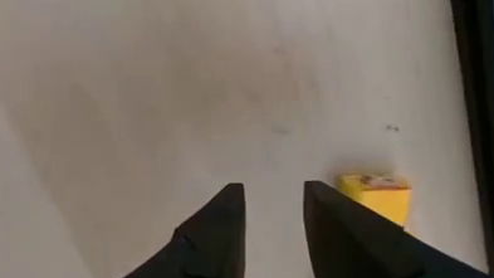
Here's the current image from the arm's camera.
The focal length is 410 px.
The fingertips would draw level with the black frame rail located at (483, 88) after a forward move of 4.6 centimetres.
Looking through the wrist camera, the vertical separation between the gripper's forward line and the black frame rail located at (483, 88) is 1.8 centimetres up.
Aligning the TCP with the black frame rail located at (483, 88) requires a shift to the right.
